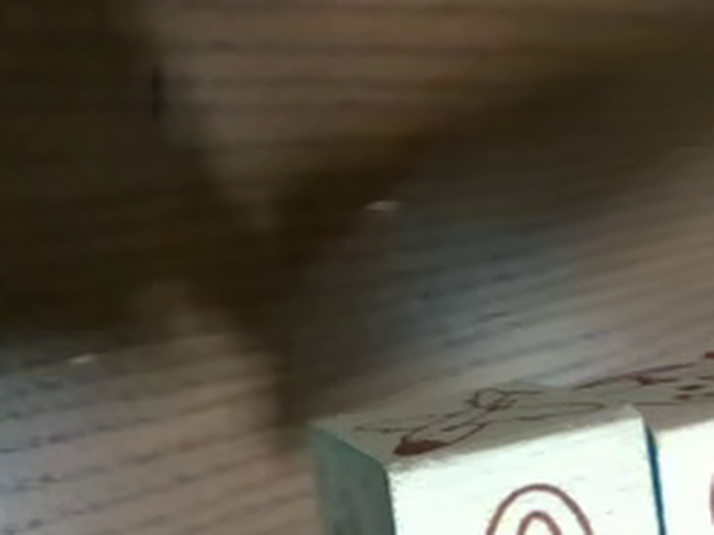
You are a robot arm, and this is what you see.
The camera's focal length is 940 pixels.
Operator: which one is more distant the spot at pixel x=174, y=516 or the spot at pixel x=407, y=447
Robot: The spot at pixel x=174, y=516
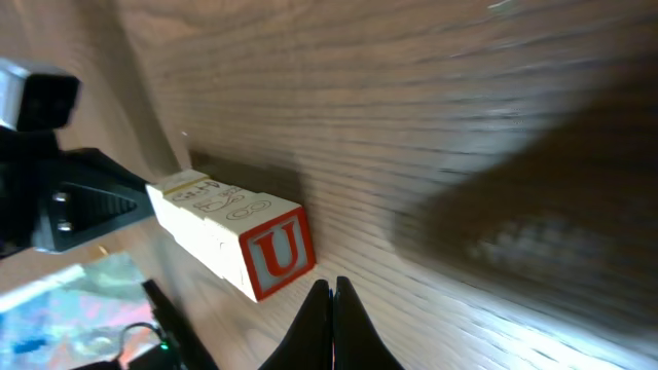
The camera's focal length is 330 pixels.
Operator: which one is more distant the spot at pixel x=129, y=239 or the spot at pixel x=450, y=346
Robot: The spot at pixel x=129, y=239
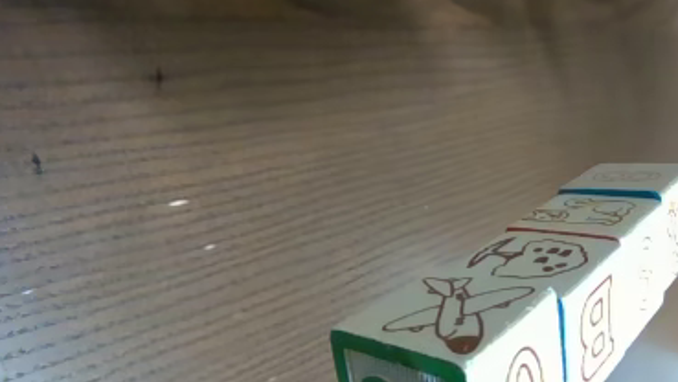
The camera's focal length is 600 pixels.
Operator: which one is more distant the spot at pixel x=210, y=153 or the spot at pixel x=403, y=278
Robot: The spot at pixel x=403, y=278
